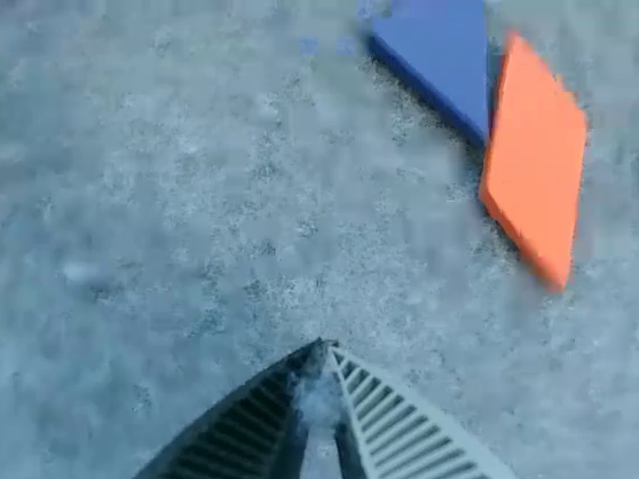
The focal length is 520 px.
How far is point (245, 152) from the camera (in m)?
0.154
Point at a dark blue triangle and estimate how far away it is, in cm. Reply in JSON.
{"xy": [432, 46], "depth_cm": 13.5}
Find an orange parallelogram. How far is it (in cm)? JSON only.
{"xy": [534, 157], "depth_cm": 12.8}
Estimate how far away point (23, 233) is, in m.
0.173
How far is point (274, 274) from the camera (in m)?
0.148
